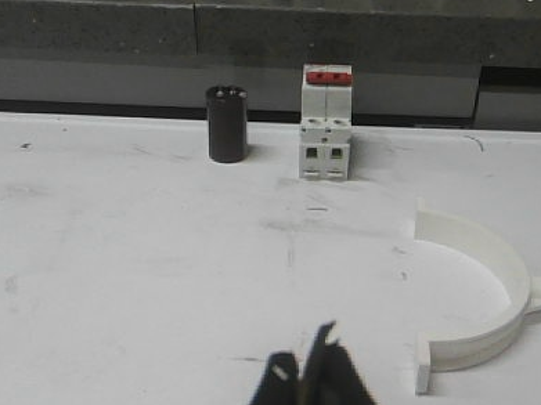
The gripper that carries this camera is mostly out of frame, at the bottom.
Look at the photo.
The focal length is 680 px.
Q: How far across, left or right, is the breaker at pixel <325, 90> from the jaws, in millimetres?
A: Right 13 millimetres.
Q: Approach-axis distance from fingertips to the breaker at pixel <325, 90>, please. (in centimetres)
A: 37.6 centimetres.
